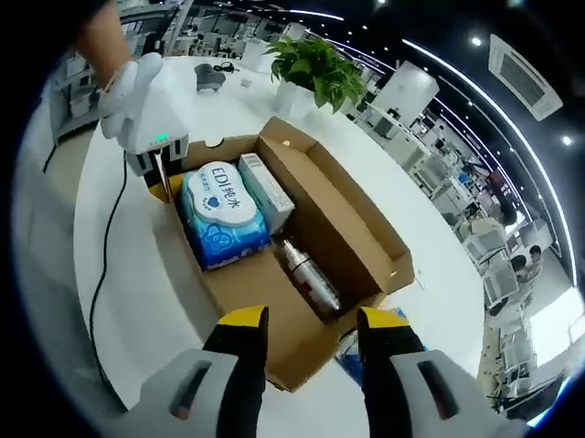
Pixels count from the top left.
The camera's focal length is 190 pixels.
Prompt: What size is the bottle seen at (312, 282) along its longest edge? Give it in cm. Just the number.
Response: 12.0

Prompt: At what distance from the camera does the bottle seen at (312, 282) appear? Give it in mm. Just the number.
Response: 237

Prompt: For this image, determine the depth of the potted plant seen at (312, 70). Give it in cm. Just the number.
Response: 44.3

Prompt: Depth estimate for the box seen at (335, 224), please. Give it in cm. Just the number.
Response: 23.1

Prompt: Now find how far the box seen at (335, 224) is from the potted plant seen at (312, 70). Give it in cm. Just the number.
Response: 50.3

